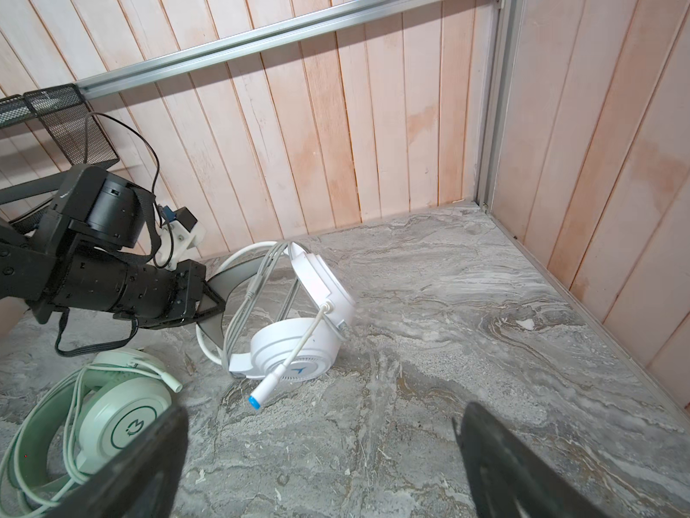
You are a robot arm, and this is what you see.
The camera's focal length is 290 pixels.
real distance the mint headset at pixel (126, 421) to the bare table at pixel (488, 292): 531 mm.
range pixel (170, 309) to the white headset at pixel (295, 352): 167 mm.
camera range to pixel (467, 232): 597 mm.
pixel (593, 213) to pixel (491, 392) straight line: 290 mm.
